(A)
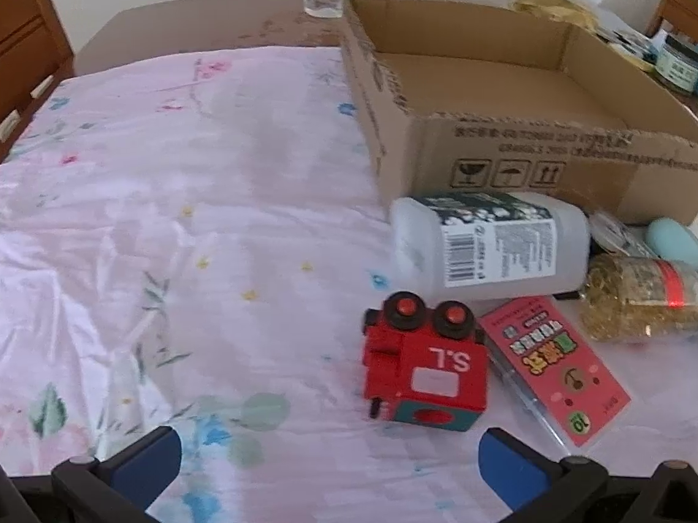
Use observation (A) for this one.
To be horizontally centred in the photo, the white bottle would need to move left.
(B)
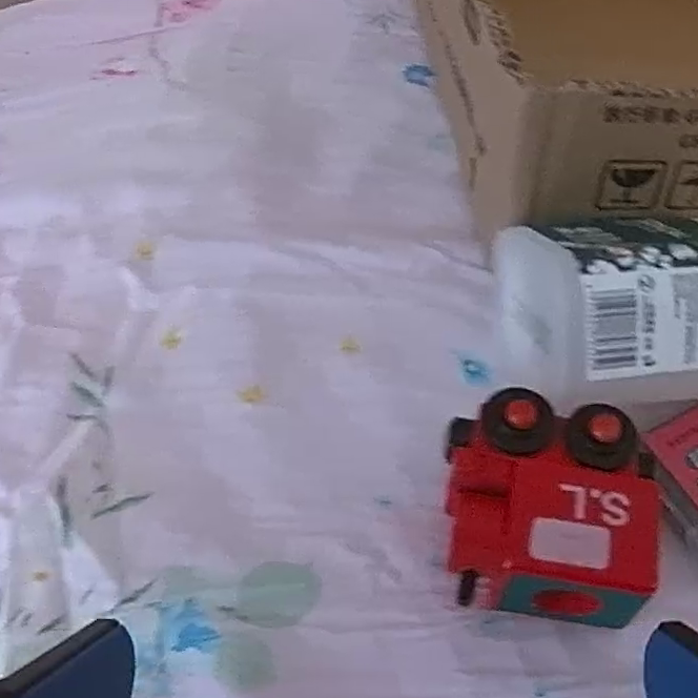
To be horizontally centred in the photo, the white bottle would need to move left.
